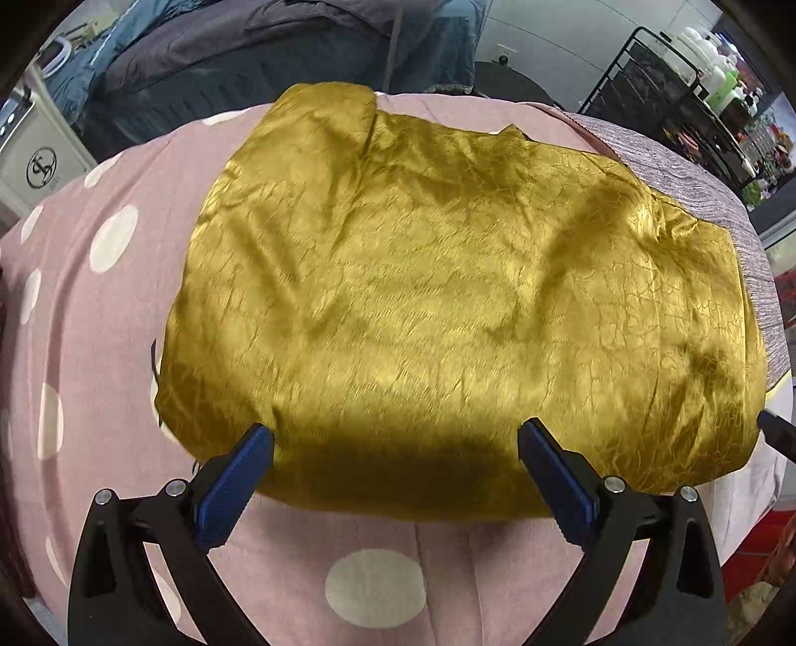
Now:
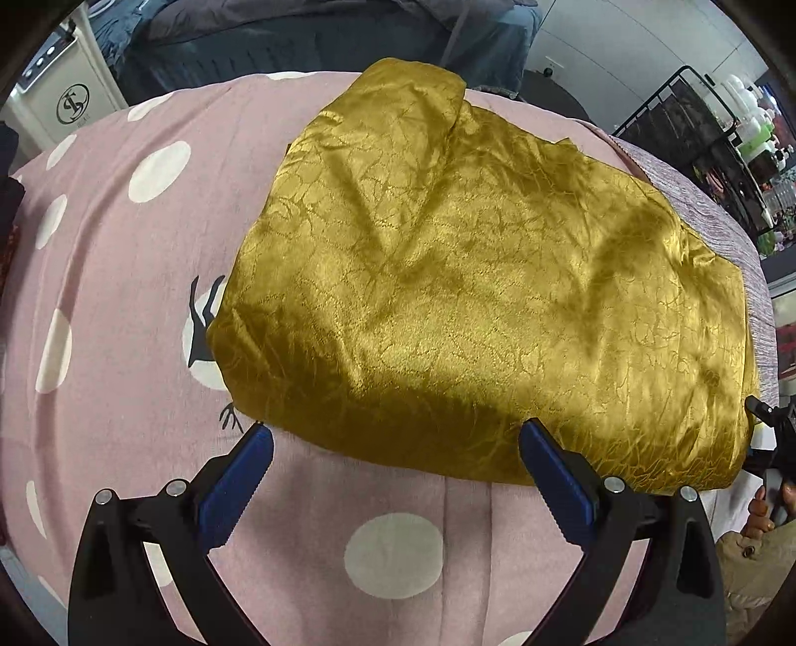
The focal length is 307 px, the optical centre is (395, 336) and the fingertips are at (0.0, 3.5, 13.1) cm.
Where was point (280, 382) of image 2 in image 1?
[214, 446]
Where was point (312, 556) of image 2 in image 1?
[292, 591]
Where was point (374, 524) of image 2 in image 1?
[349, 560]
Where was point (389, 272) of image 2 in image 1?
[297, 327]
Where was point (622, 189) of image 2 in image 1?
[574, 169]
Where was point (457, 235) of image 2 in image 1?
[363, 273]
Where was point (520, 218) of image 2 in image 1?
[435, 236]
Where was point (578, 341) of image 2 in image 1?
[516, 367]
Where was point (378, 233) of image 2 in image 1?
[283, 289]
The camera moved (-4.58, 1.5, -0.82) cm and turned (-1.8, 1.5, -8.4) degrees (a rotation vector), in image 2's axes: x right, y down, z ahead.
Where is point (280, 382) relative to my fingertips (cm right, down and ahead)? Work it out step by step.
In image 1: (214, 446)
Lens distortion: too large to triangulate
Depth by eye: about 13.7 cm
Right of the camera: about -5.5 cm
Down from the camera: about 2.2 cm
Offset = (right, down, depth) - fingertips = (-5.5, 2.2, 13.7) - (0.0, 3.5, 13.1) = (-5.5, -1.3, 0.6) cm
If I closed now, would that point be between the fingertips? no
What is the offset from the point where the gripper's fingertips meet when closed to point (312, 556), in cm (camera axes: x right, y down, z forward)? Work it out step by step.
In image 1: (292, 591)
Lens distortion: too large to triangulate
Depth by eye: about 17.0 cm
Right of the camera: about -5.9 cm
Down from the camera: about 15.5 cm
Offset = (right, down, depth) - fingertips = (-5.9, 15.5, 17.0) - (0.0, 3.5, 13.1) = (-5.9, 12.0, 3.9) cm
If I closed now, would that point be between the fingertips? no
